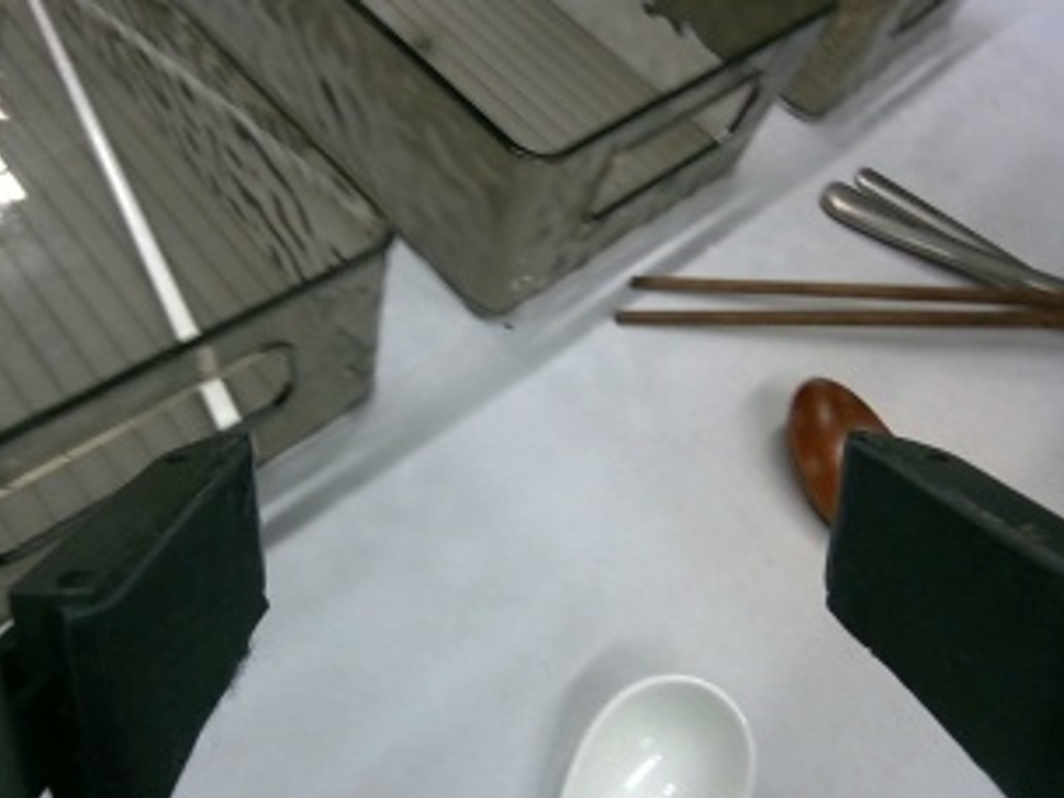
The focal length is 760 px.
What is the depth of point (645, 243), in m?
0.30
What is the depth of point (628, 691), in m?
0.20
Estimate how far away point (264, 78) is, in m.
0.29
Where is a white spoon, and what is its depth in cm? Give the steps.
Location: (656, 764)
Edges: (572, 757), (754, 757)
Span in the image = 754 − 572 = 182 px
Real span ≈ 4.7 cm
Depth = focal length × real span ÷ span in the image = 760 × 4.7 ÷ 182 = 19.6 cm
